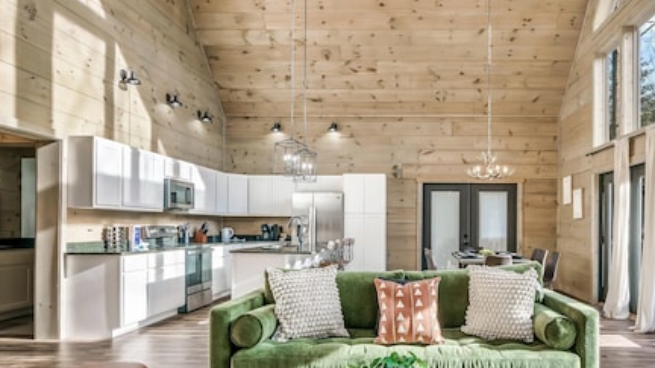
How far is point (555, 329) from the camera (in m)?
2.848
